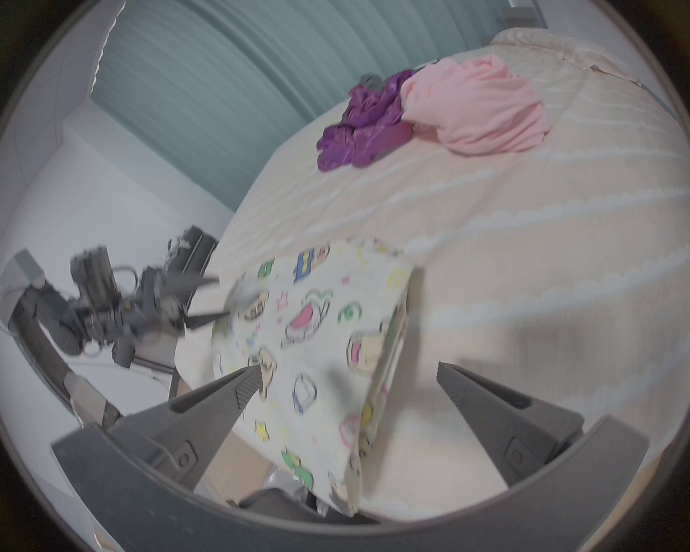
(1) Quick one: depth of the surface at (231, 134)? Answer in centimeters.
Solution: Around 128 centimetres.
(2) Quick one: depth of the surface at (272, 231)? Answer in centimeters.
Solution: Around 39 centimetres.
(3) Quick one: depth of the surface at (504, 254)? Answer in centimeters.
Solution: Around 12 centimetres.
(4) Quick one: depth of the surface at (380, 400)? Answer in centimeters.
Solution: Around 10 centimetres.
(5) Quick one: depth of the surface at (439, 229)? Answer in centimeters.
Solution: Around 16 centimetres.
